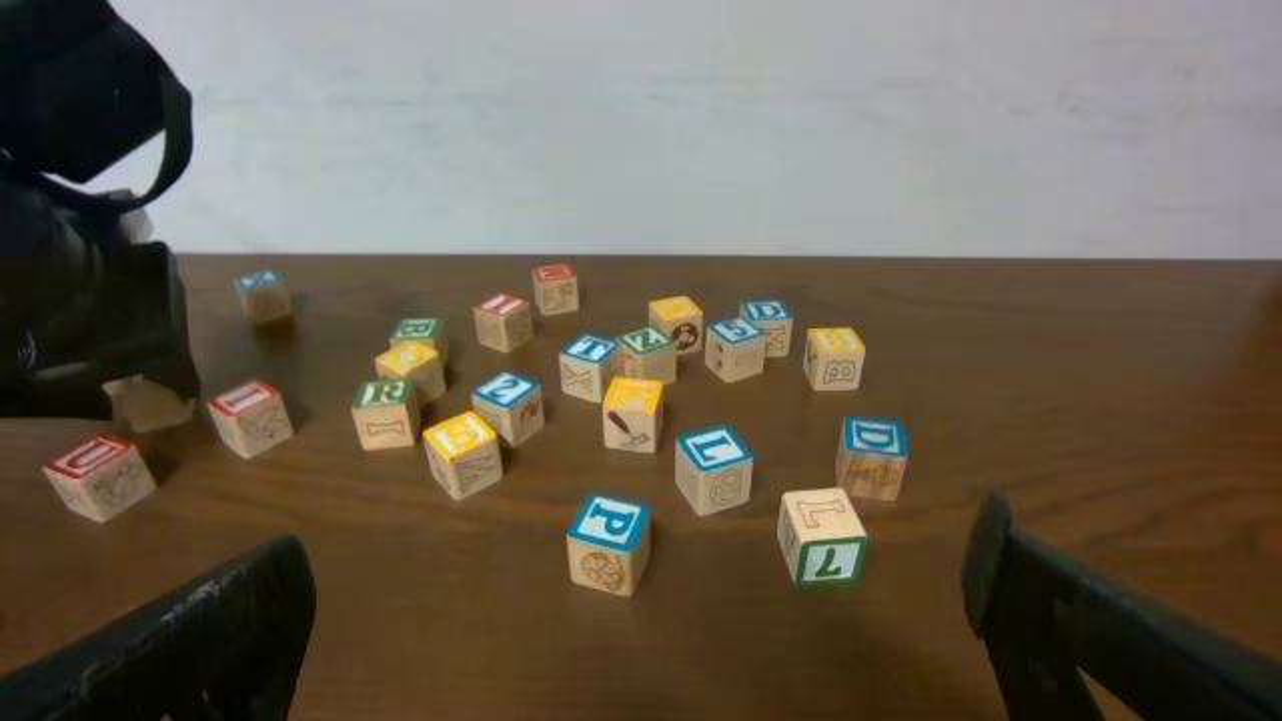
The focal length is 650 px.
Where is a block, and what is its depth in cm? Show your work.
Location: (607, 541)
Edge pixels: (598, 590), (619, 496)
Size in the image = √((619 - 598)² + (590 - 496)²) = 96 px
Actual size ≈ 4.3 cm
Distance = focal length · actual size / size in the image = 650 · 4.3 / 96 = 29.1 cm
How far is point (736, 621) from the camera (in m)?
0.282
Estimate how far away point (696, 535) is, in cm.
32.4
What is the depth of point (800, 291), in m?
0.557
